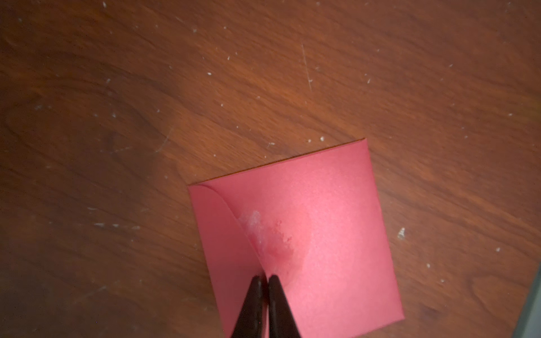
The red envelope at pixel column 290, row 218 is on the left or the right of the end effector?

right

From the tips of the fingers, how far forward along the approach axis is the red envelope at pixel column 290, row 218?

about 2.8 centimetres

